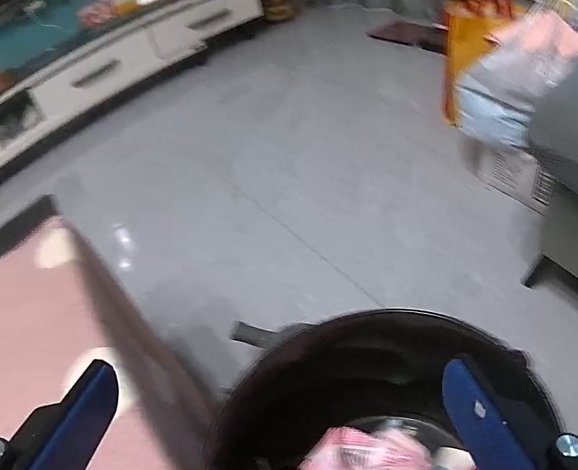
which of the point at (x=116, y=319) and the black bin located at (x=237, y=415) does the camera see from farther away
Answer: The point at (x=116, y=319).
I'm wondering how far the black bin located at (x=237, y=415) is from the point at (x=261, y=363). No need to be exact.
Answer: 39 millimetres.
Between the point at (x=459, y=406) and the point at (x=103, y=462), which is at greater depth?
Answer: The point at (x=103, y=462).
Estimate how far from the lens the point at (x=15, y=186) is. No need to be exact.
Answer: 1517 millimetres.
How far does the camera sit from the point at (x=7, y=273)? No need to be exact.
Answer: 408 millimetres.
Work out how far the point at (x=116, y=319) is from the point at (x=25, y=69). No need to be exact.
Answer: 1729 millimetres.
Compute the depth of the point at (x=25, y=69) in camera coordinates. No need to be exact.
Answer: 1494 millimetres.
